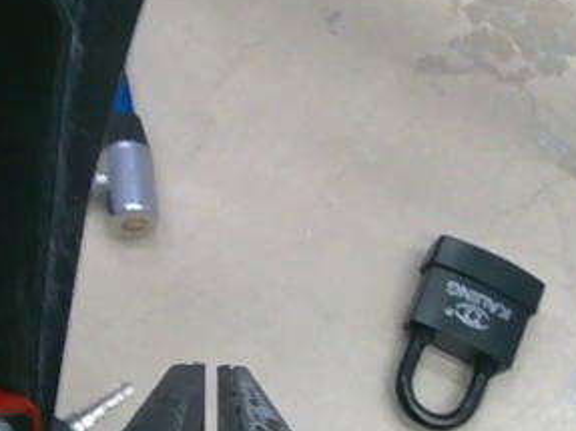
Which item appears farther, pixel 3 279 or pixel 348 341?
pixel 348 341

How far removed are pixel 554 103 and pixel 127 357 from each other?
0.920 ft

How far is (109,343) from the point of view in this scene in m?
0.401

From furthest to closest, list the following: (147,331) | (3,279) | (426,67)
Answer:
(426,67)
(147,331)
(3,279)

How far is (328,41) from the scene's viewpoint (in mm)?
496

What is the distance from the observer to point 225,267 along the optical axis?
0.428 meters

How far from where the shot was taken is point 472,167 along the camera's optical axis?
47.9 cm

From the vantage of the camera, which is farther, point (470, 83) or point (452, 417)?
point (470, 83)

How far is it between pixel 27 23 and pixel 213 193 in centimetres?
33.6

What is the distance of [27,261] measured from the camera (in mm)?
109

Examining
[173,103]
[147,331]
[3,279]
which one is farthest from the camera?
[173,103]

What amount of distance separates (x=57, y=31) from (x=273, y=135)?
35.9 centimetres

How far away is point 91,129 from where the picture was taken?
114 millimetres

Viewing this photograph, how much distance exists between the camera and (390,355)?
42.5 cm

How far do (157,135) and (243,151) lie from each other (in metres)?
0.046

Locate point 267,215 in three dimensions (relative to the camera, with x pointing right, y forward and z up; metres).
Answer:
(-0.011, 0.443, 0.000)

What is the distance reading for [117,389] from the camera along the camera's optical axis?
1.283 feet

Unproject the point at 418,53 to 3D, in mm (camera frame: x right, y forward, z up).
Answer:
(72, 504, 92)

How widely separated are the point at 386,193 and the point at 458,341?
91mm

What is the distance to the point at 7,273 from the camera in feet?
0.360

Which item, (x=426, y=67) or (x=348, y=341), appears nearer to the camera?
(x=348, y=341)

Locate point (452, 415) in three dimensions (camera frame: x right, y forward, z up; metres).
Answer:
(0.075, 0.407, -0.093)

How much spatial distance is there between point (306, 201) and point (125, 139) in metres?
0.097
